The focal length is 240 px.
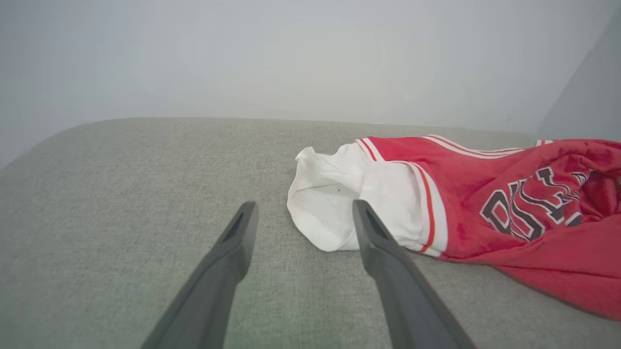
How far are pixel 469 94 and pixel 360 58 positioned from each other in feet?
0.841

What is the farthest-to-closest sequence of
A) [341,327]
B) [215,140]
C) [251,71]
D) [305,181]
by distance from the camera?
[251,71], [215,140], [305,181], [341,327]

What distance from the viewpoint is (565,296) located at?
0.149 m

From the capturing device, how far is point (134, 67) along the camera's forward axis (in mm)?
383

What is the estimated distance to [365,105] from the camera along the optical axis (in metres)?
0.472

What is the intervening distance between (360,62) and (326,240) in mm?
354

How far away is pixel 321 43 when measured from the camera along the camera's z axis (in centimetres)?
39.6

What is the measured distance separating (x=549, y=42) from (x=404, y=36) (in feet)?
1.022

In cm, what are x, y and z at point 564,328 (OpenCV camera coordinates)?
(16.6, 10.4, 14.1)

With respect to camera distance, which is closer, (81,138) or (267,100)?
(81,138)

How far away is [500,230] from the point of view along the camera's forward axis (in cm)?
18.2

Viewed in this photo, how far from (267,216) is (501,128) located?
0.618 metres

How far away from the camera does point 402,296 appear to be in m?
0.064

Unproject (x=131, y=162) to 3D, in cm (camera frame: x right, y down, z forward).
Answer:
(-19.4, -0.7, 25.7)

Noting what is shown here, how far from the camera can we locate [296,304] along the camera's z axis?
147 mm

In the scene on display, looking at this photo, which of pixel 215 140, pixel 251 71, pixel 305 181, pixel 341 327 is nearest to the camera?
pixel 341 327

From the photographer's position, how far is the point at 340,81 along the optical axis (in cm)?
43.8

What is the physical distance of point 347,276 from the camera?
0.526 ft

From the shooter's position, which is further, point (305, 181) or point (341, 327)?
point (305, 181)

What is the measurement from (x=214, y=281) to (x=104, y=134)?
357 millimetres

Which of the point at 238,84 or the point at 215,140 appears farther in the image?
the point at 238,84

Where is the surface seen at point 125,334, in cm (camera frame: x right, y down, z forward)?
(-10.6, 9.6, 13.1)

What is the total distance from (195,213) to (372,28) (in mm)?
387
